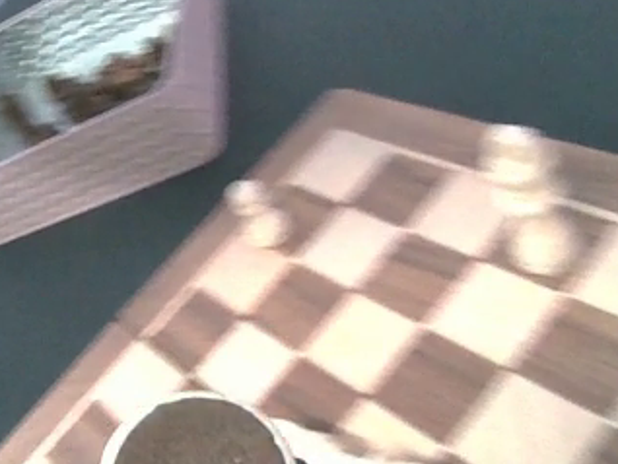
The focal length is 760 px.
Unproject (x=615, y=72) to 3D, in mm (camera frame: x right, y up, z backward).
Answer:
(120, 63, -324)

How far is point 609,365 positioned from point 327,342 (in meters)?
0.085

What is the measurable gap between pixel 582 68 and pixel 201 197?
17.8 centimetres

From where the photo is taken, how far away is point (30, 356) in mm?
352

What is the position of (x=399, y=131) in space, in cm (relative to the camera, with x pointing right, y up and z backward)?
(3.5, 4.1, -31.6)

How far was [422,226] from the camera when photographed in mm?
278

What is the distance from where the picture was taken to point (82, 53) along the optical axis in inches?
20.91

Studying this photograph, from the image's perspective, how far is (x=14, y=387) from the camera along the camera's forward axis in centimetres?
34.2

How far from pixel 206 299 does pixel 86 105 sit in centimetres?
17.9

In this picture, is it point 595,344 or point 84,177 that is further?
point 84,177

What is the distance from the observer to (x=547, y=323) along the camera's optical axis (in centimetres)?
23.6

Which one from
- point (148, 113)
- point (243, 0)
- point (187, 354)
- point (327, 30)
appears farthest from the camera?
point (243, 0)

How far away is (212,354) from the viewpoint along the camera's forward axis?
27.7 centimetres

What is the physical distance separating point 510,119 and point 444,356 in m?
0.129

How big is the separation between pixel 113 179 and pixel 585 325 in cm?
25.3

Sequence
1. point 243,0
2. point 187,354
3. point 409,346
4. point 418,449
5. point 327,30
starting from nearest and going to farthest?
1. point 418,449
2. point 409,346
3. point 187,354
4. point 327,30
5. point 243,0

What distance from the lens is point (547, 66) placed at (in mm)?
342

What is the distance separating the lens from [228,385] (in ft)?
0.868

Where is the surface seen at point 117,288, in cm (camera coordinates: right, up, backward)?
(-9.3, -2.7, -36.0)

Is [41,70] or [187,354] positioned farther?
[41,70]

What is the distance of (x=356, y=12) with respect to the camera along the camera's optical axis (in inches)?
16.88

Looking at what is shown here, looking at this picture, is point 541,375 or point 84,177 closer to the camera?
point 541,375

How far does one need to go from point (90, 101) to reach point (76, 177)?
0.052 metres
